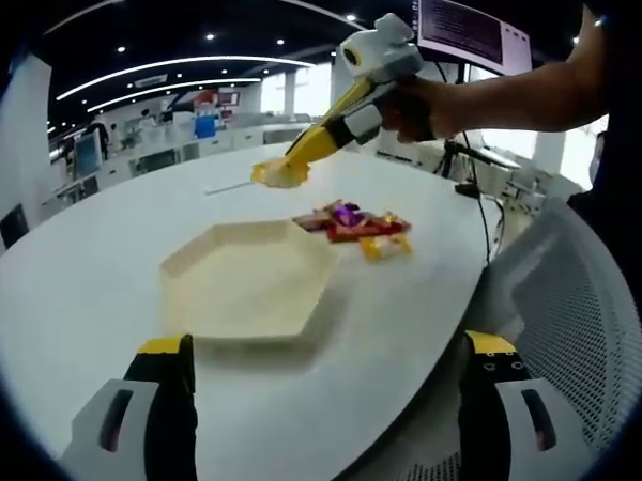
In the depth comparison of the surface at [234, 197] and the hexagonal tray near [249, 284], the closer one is the hexagonal tray near [249, 284].
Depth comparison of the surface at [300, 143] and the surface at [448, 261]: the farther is the surface at [448, 261].
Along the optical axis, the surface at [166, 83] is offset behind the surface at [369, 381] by 385 cm.
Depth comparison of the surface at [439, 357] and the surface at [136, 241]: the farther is the surface at [136, 241].
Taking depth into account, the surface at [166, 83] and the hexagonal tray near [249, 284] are 718 cm apart.
